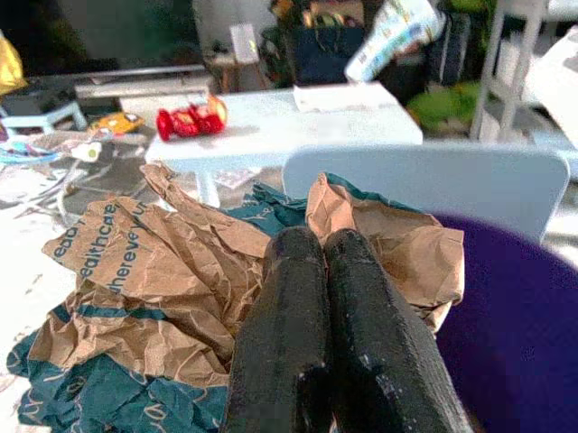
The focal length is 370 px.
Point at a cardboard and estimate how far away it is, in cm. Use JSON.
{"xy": [418, 252], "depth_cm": 11.0}
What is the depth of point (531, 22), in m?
1.278
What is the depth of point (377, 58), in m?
1.453
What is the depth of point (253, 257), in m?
0.116
